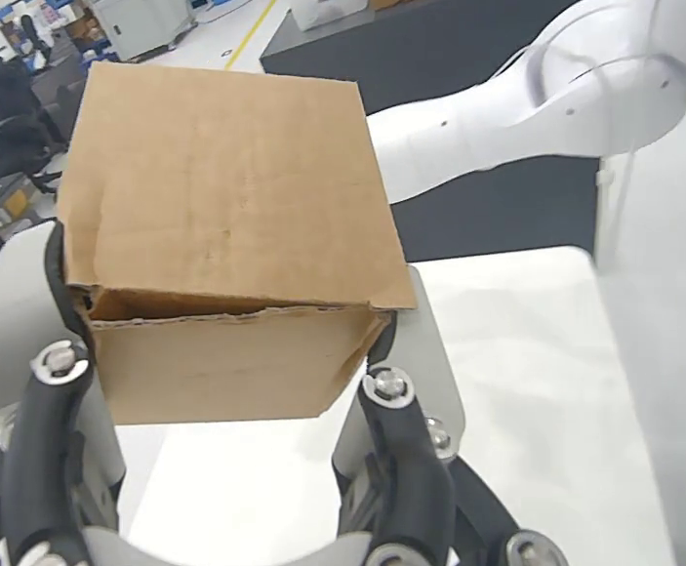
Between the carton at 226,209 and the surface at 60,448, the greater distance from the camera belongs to the carton at 226,209.
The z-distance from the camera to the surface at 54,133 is 3699 mm.
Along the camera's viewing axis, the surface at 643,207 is 1732 mm out.
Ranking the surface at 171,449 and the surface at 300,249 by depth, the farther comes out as the surface at 171,449.
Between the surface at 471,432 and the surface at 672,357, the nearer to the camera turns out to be the surface at 471,432.
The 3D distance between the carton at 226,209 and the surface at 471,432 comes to 558 mm.
